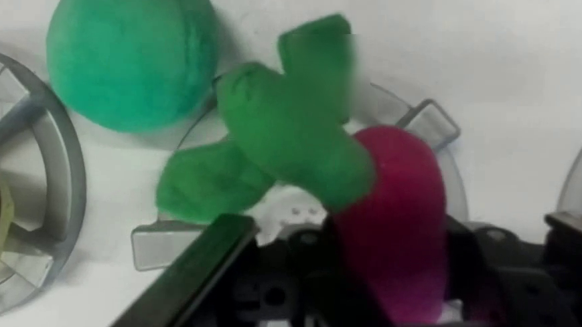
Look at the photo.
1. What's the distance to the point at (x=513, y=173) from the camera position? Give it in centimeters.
22.1 centimetres.
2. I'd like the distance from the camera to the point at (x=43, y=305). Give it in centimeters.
26.1 centimetres.
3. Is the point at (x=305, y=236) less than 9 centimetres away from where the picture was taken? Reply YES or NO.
NO.
